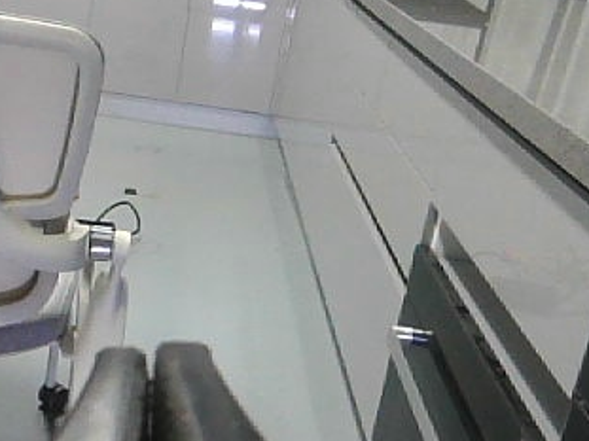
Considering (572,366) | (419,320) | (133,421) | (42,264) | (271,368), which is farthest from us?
(271,368)

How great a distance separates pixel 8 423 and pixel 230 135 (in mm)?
2361

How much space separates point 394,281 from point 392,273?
0.083ft

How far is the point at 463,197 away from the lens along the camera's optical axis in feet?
4.391

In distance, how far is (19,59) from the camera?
1002mm

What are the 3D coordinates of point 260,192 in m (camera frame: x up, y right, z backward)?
(0.100, -0.117, -3.309)

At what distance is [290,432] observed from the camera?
1890 mm

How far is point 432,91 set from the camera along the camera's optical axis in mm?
1571

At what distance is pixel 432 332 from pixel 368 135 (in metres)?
0.708

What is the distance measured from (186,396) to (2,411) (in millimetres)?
1762

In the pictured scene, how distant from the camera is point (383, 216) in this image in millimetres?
1815

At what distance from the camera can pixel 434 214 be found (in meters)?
1.476

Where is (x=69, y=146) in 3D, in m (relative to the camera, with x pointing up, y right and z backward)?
(0.088, -0.266, -1.089)

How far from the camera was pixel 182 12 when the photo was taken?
3.805 meters

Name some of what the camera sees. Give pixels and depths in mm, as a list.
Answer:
- metal bar handle (457, 428): 1248 mm
- cabinet fronts (360, 133): 2153 mm

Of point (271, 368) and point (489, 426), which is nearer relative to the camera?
point (489, 426)

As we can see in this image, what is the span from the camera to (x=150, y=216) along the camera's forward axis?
9.373 ft

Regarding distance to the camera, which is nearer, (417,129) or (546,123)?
(546,123)
